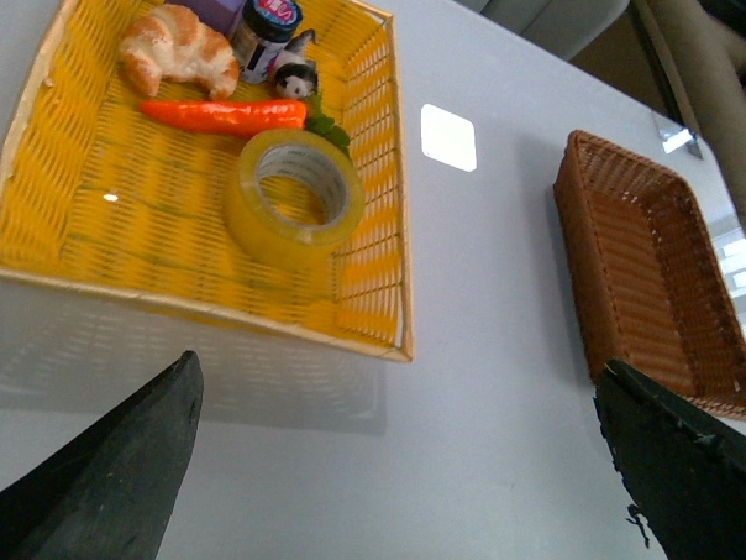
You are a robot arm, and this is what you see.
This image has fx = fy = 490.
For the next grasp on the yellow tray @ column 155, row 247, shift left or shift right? left
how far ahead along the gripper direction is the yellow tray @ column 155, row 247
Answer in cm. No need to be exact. 25 cm
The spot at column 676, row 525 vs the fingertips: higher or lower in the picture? lower
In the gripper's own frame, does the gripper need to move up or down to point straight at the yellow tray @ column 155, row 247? down
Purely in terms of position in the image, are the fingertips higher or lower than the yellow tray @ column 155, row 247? lower
